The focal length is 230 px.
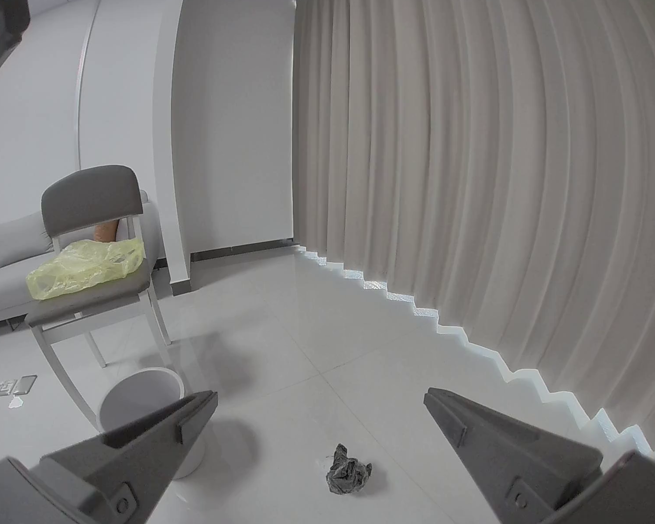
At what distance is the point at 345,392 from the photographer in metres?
0.706

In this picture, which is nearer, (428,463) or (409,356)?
(428,463)

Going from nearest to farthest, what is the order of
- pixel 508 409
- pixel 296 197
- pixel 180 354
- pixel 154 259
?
pixel 508 409, pixel 180 354, pixel 154 259, pixel 296 197

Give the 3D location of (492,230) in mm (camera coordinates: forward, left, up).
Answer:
(818, -683, 142)

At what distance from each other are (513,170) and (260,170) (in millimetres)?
2061

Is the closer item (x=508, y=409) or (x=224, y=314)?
(x=508, y=409)

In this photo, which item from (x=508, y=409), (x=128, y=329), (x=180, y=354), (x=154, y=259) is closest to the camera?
(x=508, y=409)

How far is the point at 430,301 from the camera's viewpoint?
3.835 ft

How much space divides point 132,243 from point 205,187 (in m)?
1.565

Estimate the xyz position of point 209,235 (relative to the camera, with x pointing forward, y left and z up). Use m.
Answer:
(2.004, 1.124, 0.268)

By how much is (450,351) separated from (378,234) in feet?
2.656

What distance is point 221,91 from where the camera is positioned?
1715mm

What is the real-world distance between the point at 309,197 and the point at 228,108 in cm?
116.5

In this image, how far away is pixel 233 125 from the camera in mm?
1875

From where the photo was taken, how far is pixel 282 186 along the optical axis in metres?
2.306

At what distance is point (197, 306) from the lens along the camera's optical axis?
1225mm

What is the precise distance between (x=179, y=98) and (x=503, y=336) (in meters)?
2.810

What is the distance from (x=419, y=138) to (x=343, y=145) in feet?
2.180

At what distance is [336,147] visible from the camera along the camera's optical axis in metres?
1.621

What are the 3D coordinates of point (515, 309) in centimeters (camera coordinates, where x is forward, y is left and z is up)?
(75.7, -77.2, -17.6)

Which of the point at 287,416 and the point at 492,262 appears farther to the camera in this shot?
the point at 492,262

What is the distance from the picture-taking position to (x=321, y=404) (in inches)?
25.79

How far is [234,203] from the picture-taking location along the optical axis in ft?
6.797
